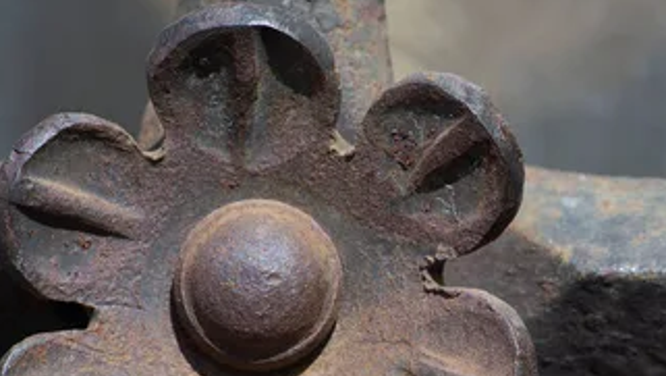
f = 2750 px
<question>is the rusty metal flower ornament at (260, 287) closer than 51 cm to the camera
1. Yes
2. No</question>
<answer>1</answer>
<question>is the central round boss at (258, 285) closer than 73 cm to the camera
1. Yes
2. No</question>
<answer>1</answer>
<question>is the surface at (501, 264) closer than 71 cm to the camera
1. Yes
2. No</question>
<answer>1</answer>
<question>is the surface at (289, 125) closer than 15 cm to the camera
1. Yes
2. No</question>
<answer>2</answer>
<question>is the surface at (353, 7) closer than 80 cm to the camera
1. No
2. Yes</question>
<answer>2</answer>
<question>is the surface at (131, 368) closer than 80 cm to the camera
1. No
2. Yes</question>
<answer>2</answer>
